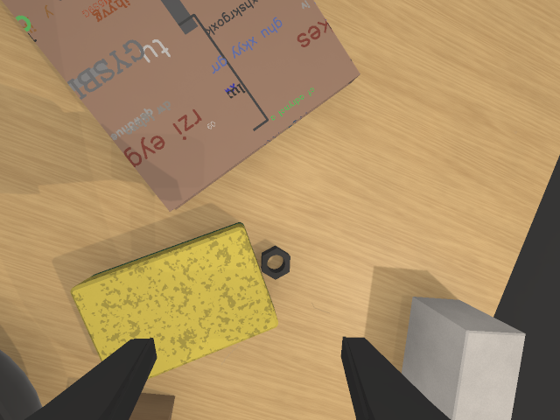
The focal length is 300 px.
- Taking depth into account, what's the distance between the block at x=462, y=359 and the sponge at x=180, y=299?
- 17.2 cm
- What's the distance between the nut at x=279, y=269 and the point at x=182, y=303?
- 6.7 cm
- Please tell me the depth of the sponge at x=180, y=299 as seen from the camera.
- 18.2 cm
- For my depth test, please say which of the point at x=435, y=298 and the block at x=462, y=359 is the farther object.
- The point at x=435, y=298
